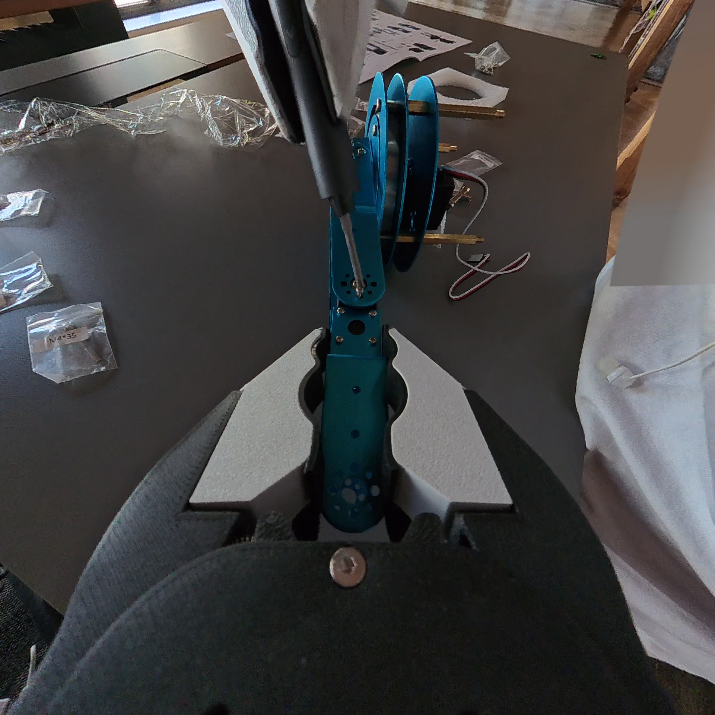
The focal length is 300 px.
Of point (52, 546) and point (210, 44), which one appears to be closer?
point (52, 546)

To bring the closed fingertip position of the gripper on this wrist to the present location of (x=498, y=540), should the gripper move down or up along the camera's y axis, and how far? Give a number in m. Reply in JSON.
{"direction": "down", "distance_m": 0.049}

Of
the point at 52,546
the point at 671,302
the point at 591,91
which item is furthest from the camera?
the point at 591,91

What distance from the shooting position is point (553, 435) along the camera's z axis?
0.195 meters

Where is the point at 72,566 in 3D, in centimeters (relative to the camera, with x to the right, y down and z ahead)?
(-13.3, 9.7, 14.0)

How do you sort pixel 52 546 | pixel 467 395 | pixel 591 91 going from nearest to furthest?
pixel 467 395
pixel 52 546
pixel 591 91

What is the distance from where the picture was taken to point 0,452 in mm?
161

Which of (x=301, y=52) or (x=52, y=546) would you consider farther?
(x=52, y=546)

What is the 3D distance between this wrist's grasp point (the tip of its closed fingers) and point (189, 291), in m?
0.154

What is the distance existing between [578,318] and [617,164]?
2750 millimetres

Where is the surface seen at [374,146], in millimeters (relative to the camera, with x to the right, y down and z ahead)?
(10, -129, 183)

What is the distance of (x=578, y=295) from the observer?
0.870 feet

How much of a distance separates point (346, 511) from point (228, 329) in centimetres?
16.2

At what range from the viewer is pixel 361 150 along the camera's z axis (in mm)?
186

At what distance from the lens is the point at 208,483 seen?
0.222 ft

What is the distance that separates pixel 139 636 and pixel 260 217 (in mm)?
301

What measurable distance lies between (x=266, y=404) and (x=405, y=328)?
6.25 inches

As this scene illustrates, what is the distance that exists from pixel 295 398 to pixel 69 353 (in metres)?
0.193

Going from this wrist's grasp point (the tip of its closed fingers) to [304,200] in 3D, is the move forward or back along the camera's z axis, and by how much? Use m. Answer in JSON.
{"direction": "forward", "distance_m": 0.150}

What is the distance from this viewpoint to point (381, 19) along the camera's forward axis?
0.667 metres

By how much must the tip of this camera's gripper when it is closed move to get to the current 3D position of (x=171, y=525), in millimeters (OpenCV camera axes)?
(-36, 48, -93)

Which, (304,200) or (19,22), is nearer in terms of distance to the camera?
(304,200)

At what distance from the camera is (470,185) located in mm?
343

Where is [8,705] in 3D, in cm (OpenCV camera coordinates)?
(-72.3, 71.9, 62.0)

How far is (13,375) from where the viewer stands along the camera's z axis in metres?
0.183

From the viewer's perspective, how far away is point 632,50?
406.5cm

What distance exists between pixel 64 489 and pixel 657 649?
404mm
